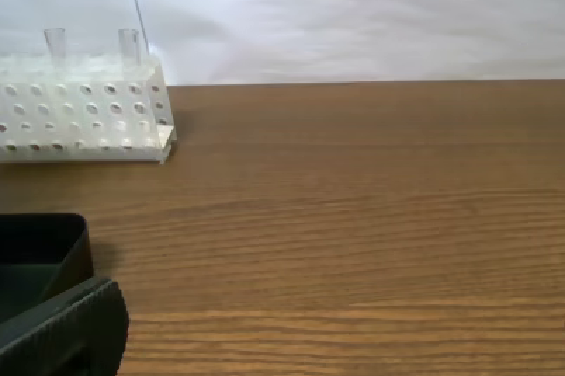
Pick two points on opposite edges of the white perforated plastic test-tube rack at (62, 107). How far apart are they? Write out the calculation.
True span ~ 12.7 cm
Opposite edges: (58, 30), (61, 160)
Span in the image = sqrt((61 - 58)**2 + (160 - 30)**2) = 130 px
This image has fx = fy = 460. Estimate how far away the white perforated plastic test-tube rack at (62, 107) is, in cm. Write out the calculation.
Depth = focal length * true span / span in the image = 460 * 12.7 / 130 = 44.9 cm
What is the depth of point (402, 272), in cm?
33.5
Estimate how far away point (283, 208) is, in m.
0.398
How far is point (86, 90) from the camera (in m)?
0.421
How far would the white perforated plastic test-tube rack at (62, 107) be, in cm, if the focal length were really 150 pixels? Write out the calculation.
Depth = focal length * true span / span in the image = 150 * 12.7 / 130 = 14.7 cm
